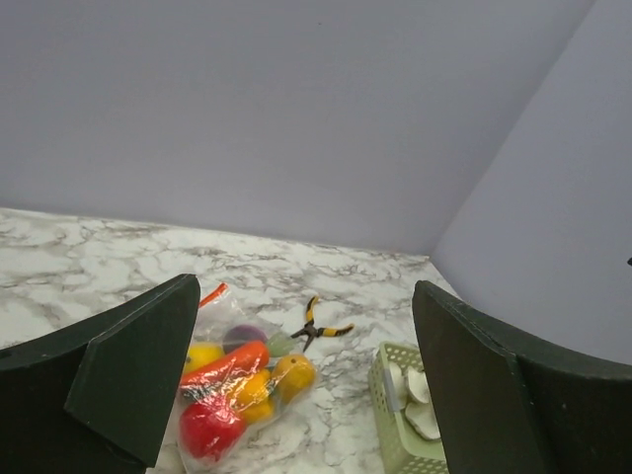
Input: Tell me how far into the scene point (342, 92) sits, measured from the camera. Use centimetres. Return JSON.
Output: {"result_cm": 82.1}
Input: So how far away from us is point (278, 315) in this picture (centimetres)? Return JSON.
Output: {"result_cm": 76.9}
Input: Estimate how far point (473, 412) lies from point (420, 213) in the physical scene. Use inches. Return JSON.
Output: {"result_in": 42.8}
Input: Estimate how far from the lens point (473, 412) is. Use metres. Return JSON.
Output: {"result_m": 0.091}
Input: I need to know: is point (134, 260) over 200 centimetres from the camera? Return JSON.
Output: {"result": false}
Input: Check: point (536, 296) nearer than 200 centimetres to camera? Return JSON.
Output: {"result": true}
